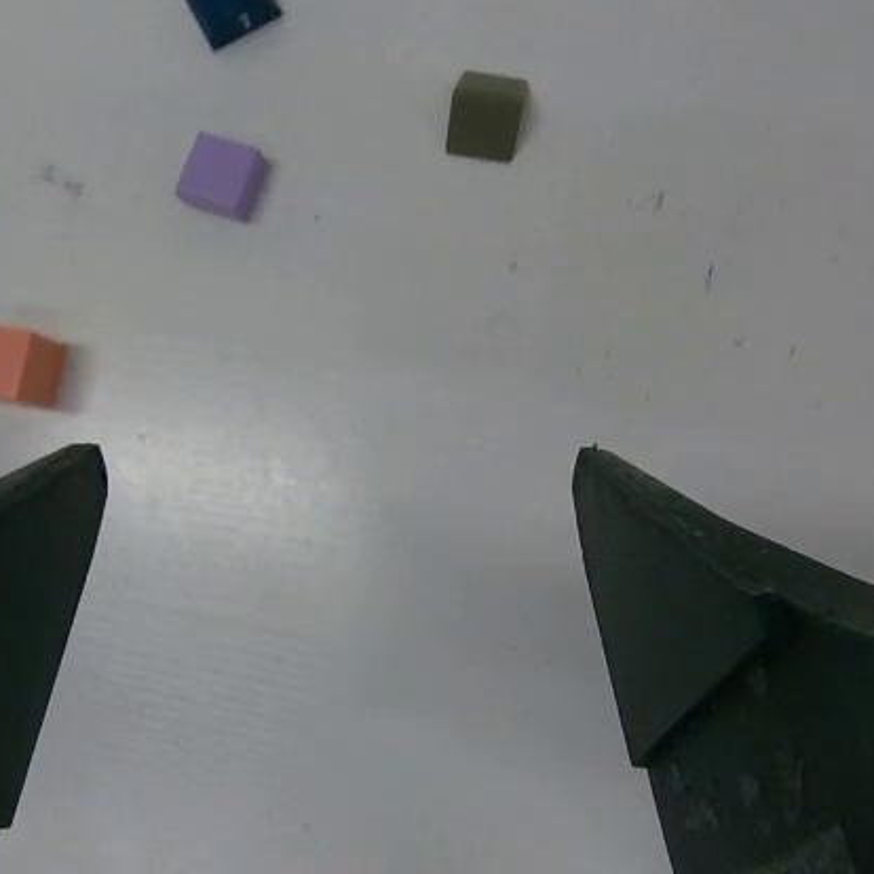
In this photo, is the gripper on the left or the right side of the olive block at (486,102)? left
Considering only the image's vertical axis, to reach the olive block at (486,102), which way does the orange block at (13,366) need to move? up
in this photo, which way does the orange block at (13,366) have to slide to end up at the purple cube at (224,172): right or left? right
The purple cube at (224,172) is the goal: which vertical direction on screen gets the orange block at (13,366) there? up
